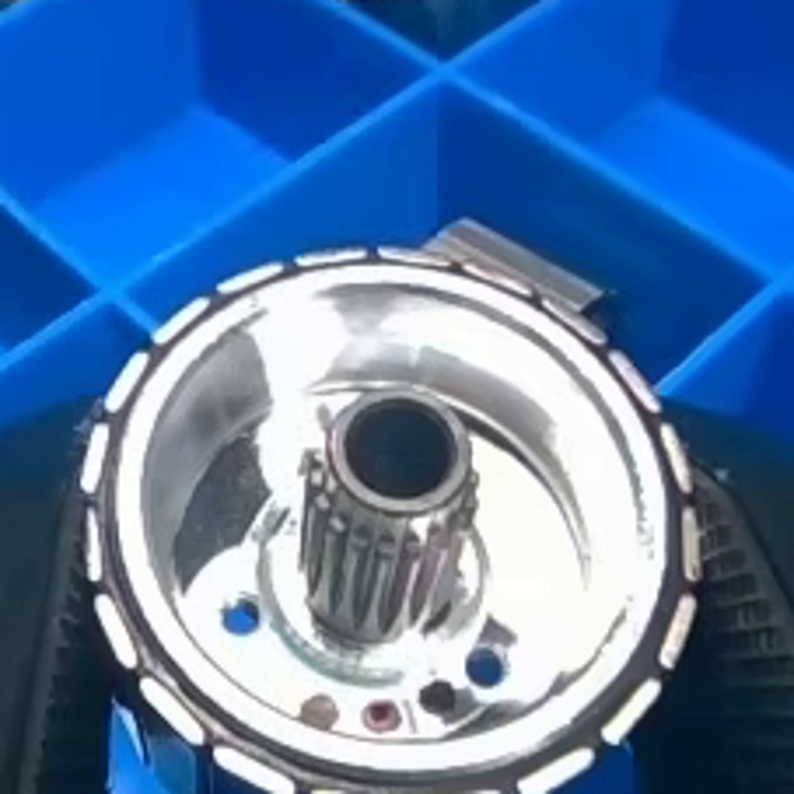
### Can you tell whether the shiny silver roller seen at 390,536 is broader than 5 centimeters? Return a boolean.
false

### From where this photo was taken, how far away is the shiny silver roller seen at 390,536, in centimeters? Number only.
7.6

